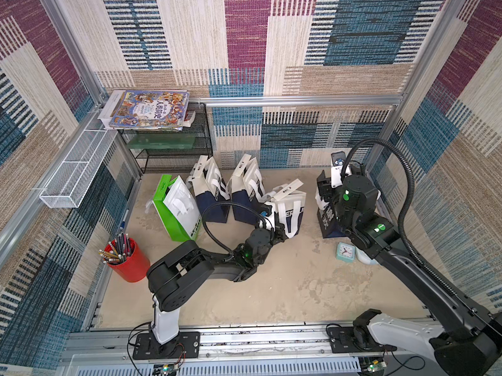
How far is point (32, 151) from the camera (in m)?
0.650
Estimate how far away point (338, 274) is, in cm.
89.2
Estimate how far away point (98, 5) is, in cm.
71.9
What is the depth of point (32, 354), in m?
0.639
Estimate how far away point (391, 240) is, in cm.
49.0
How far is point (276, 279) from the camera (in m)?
0.880
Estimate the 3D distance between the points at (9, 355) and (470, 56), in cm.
144.8
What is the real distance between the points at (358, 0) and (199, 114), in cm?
63.7
